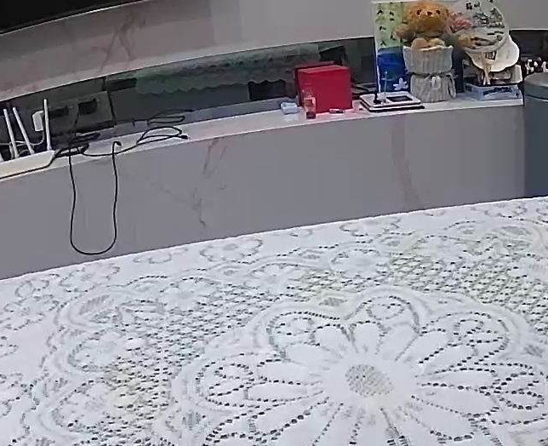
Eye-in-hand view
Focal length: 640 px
* **point 175,109 depth estimate:** 1.92 m
* **camera depth of point 143,102:** 1.90 m
* **point 535,218 depth value:** 0.61 m
* **distance between point 535,218 and point 175,109:** 1.47 m
* **point 425,65–point 143,102 distance:** 0.84 m
* **point 349,361 depth value:** 0.41 m
* **point 63,20 distance to camera:** 1.74 m
